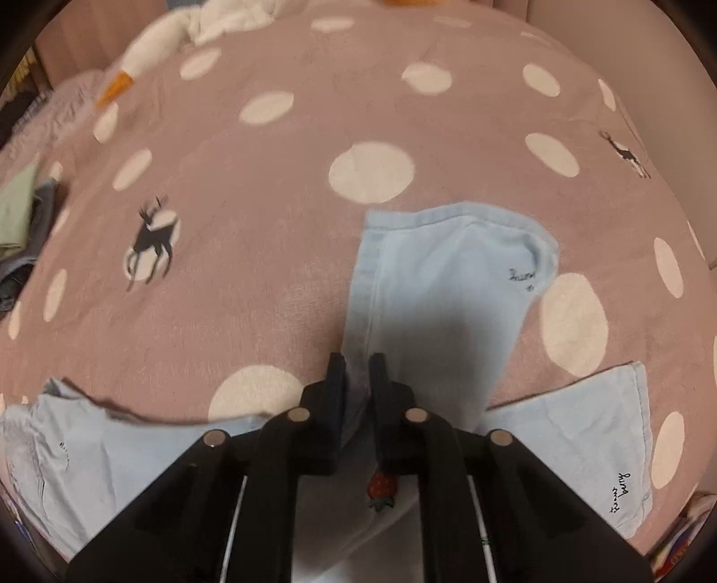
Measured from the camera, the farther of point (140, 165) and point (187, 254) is point (140, 165).
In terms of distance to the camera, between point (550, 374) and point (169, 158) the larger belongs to point (169, 158).
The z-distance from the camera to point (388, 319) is 0.156 metres.
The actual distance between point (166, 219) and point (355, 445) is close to 0.248 metres.
